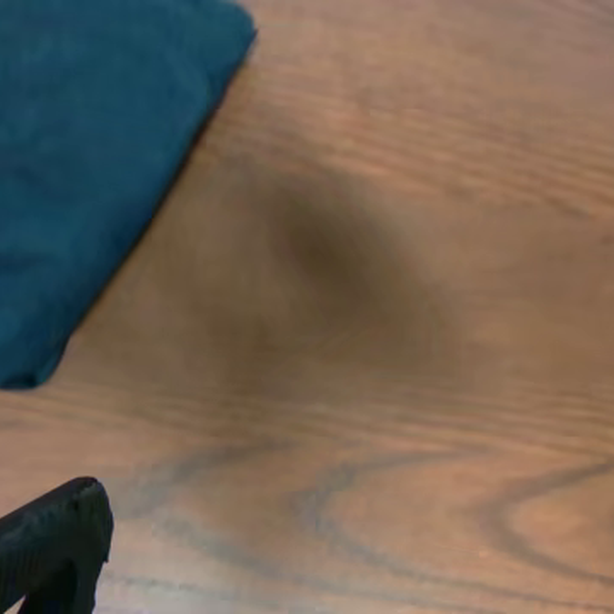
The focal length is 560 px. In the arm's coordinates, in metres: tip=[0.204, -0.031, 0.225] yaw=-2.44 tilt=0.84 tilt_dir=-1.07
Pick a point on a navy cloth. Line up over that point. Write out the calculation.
Navy cloth: pixel (19, 110)
Going straight down, the gripper lands at: (278, 509)
Offset right in the picture ≈ -0.173 m
Offset up in the picture ≈ 0.226 m
Picture right, in the arm's axes = (cos(yaw), sin(yaw)) = (cos(-2.44), sin(-2.44)) = (-0.764, -0.645)
Picture up, in the arm's axes = (-sin(yaw), cos(yaw)) = (0.645, -0.764)
Move = offset right × picture right + offset up × picture up = -0.173 × (-0.764, -0.645) + 0.226 × (0.645, -0.764) = (0.278, -0.061) m
Target = tip + move = (0.204, -0.031) + (0.278, -0.061) = (0.482, -0.092) m
Distance to move = √(0.278² + (-0.061)²) = 0.285 m
Already lined up (within 0.02 m)? 0.285 ≥ 0.02, so no
